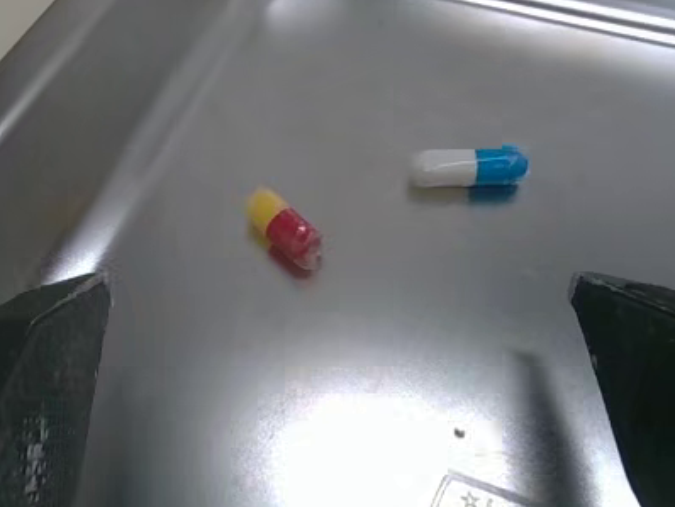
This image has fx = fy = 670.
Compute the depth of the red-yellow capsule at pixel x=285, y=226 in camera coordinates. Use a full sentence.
The estimated depth of the red-yellow capsule at pixel x=285, y=226 from the camera is 12.4 centimeters.
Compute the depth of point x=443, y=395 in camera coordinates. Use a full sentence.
The estimated depth of point x=443, y=395 from the camera is 11.6 centimeters.
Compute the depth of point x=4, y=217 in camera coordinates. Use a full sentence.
The estimated depth of point x=4, y=217 from the camera is 11.4 centimeters.
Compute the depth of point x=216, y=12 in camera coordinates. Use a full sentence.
The estimated depth of point x=216, y=12 from the camera is 16.0 centimeters.
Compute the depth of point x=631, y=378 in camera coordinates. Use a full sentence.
The estimated depth of point x=631, y=378 from the camera is 9.0 centimeters.
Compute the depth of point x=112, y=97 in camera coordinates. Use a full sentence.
The estimated depth of point x=112, y=97 from the camera is 13.4 centimeters.
